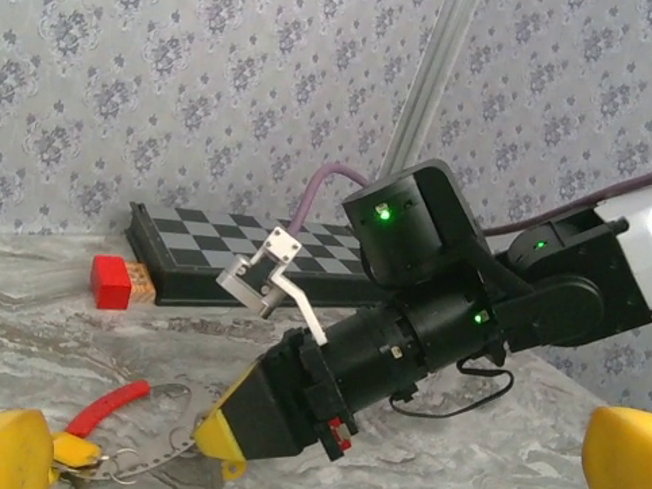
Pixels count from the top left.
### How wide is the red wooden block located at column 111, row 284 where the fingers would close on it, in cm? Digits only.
4.0

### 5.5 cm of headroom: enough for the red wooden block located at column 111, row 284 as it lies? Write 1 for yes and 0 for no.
1

